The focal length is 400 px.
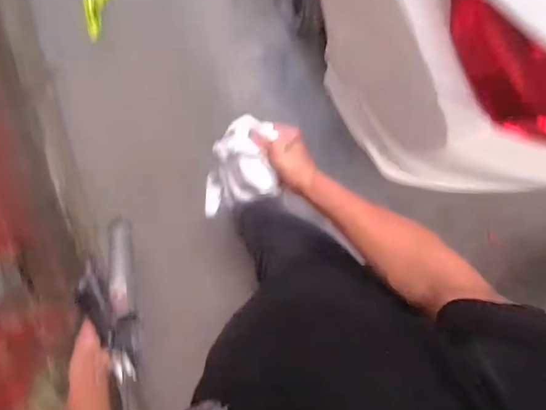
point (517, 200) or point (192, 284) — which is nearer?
point (517, 200)

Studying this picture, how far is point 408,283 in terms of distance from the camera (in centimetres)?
48.3

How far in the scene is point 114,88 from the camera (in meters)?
1.506

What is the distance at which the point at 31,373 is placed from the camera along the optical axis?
51.96 inches

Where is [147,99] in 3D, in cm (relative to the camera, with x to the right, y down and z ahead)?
(-51.6, -43.1, 158.2)

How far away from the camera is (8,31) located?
165.8 centimetres

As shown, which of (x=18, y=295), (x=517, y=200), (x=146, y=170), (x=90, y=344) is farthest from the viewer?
(x=146, y=170)

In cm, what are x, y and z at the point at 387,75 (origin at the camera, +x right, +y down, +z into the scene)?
(25.8, -29.7, 91.9)

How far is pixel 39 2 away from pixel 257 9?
0.802 metres

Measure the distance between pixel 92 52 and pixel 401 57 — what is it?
1124 millimetres

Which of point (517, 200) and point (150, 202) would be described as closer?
point (517, 200)

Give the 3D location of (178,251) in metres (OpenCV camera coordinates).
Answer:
(-0.418, 0.202, 1.717)

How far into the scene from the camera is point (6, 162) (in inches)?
55.24

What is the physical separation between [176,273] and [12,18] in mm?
1323

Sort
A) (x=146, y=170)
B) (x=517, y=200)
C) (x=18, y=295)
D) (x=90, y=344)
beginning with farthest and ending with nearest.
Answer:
(x=146, y=170) → (x=517, y=200) → (x=18, y=295) → (x=90, y=344)

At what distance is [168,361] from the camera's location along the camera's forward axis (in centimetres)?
159.8

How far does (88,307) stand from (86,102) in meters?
1.157

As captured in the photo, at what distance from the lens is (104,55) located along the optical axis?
144.8cm

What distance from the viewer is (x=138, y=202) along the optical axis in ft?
5.457

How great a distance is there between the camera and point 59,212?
1.665 meters

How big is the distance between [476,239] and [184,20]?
1.386 m

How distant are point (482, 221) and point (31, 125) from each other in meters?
1.785

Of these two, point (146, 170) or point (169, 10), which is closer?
point (169, 10)
